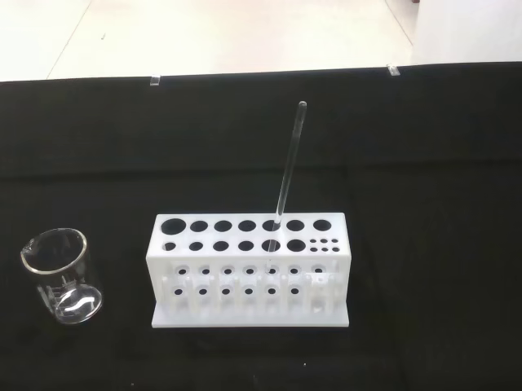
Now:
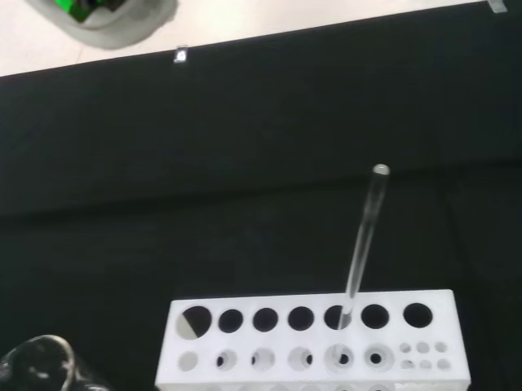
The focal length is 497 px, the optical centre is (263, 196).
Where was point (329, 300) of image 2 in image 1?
[266, 217]
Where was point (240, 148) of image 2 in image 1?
[202, 144]
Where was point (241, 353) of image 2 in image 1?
[205, 242]
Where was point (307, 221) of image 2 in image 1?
[251, 192]
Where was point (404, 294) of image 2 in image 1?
[314, 214]
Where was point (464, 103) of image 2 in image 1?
[365, 129]
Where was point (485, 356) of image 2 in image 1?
[365, 271]
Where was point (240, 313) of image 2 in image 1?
[205, 222]
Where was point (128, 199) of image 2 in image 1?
[111, 171]
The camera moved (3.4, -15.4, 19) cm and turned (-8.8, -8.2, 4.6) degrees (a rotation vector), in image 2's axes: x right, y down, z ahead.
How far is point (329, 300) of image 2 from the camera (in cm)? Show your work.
Match in image 1: (266, 217)
Lens distortion: small
With the camera's turn undone = (266, 217) rotated by (8.8, 8.2, -4.6) degrees = (337, 137)
Parallax in y = 137 - 300 = -163 px
Pixels from centre = 137 - 196 = -59 px
Depth = (focal length * move down - pixels from centre * move ahead) / parallax = (497 * (-15.4) - (-59) * 19) / (-163) = (-7653.8 - (-1121)) / (-163) = -6532.8 / (-163) = 40.1 cm
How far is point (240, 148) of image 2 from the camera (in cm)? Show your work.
Match in image 1: (202, 144)
Lens distortion: small
With the camera's turn undone = (202, 144) rotated by (8.8, 8.2, -4.6) degrees = (266, 68)
Parallax in y = 68 - 148 = -80 px
Pixels from centre = 68 - 196 = -128 px
Depth = (focal length * move down - pixels from centre * move ahead) / parallax = (497 * (-15.4) - (-128) * 19) / (-80) = (-7653.8 - (-2432)) / (-80) = -5221.8 / (-80) = 65.3 cm
